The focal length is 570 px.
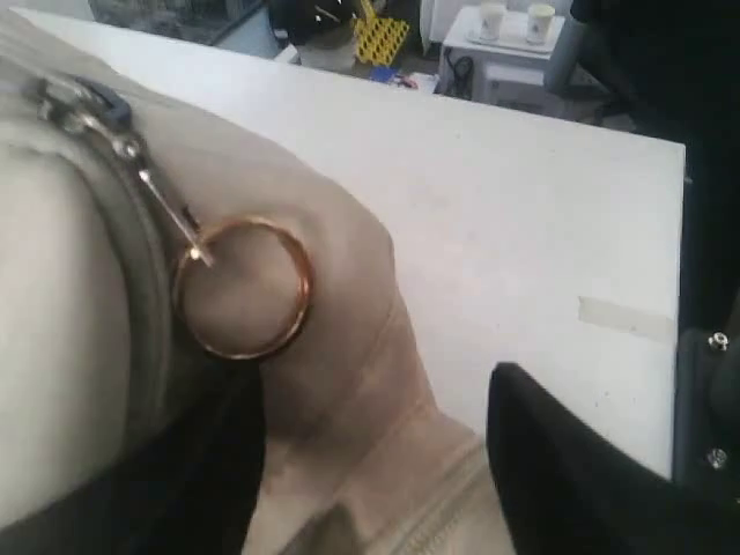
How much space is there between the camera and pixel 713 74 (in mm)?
937

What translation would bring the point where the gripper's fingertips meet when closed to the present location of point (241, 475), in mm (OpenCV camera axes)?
(-24, 7, -19)

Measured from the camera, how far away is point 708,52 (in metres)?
0.932

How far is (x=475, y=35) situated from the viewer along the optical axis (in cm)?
175.9

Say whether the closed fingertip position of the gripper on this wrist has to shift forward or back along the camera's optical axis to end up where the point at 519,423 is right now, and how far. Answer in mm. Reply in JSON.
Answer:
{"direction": "back", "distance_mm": 22}

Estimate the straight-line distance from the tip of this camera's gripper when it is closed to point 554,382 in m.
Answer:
0.223

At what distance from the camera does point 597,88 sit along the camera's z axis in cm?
117.7

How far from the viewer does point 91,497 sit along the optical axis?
71 millimetres

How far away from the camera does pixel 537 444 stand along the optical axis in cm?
9.0

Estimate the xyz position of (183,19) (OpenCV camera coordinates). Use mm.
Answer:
(-758, -952, 2347)

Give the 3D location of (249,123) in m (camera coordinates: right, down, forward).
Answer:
(-0.109, -0.118, 0.521)

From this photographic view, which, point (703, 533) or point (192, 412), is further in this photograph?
point (192, 412)

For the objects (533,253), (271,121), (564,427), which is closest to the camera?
(564,427)

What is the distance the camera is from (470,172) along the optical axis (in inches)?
18.12

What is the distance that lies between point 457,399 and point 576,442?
0.759 feet

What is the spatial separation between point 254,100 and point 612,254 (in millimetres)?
353

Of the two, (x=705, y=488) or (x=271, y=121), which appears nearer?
(x=705, y=488)

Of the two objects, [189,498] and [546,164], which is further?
[546,164]

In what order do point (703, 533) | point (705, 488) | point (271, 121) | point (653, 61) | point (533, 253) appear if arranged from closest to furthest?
point (703, 533), point (705, 488), point (533, 253), point (271, 121), point (653, 61)

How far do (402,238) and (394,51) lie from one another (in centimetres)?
178.7

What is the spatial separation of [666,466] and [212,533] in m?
0.259

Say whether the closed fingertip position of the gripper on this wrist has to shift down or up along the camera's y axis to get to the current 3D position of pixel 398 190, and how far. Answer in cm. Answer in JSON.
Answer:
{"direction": "up", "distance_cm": 8.0}

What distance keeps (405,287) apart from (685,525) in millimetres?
308

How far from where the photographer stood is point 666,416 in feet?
0.970

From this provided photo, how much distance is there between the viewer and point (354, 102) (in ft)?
1.786

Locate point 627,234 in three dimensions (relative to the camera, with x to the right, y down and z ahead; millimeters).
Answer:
(181, -12, 400)
